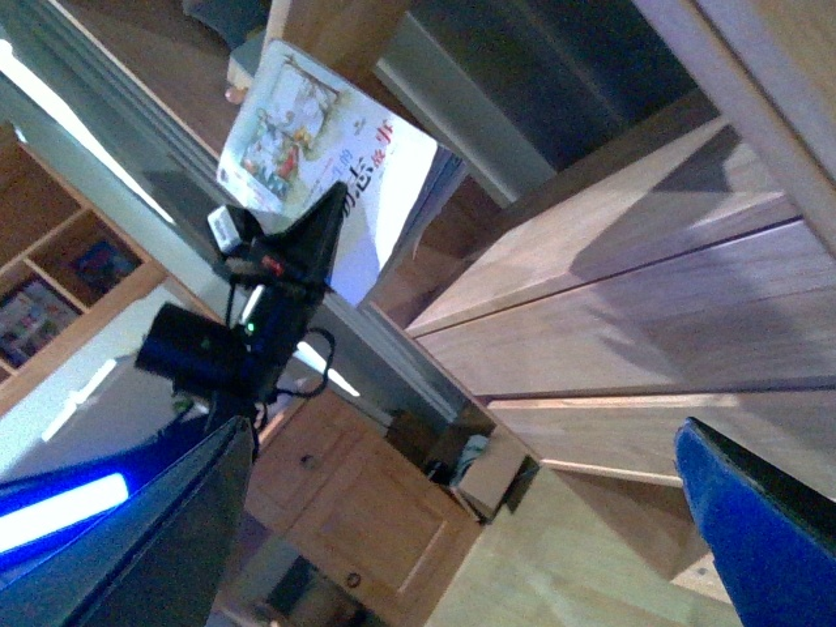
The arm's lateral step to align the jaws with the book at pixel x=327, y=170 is 0.078 m to the left.
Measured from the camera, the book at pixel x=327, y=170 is 0.396 m away.
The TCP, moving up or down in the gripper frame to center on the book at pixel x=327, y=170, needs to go 0.030 m down.
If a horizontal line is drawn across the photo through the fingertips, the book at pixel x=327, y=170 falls above it.
